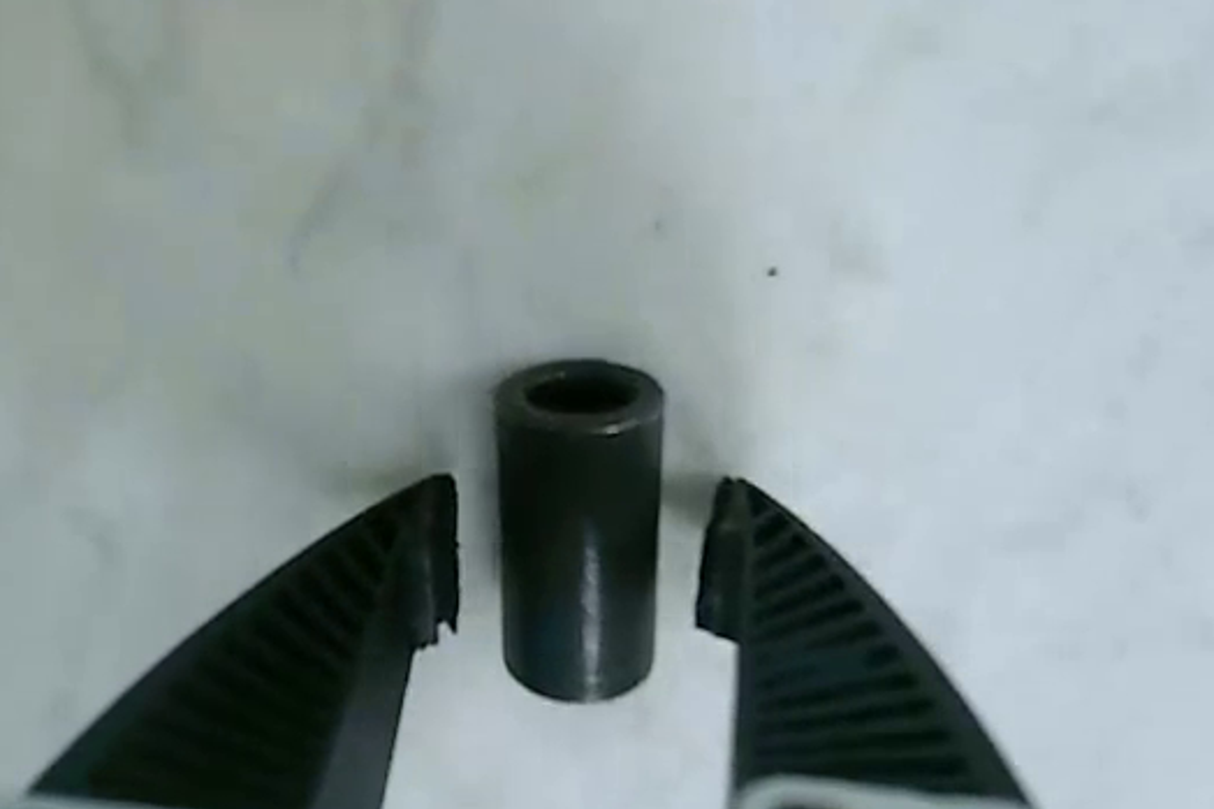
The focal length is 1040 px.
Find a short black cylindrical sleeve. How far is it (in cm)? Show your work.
Location: (580, 476)
Edge pixels: (579, 360), (579, 701)
Size in pixels = 701 − 360 = 341 px
True size ≈ 3.8 cm
Distance from the camera = focal length × true size / size in pixels = 1040 × 3.8 / 341 = 11.6 cm
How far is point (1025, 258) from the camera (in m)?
0.115
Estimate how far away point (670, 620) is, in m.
0.132
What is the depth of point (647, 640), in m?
0.119
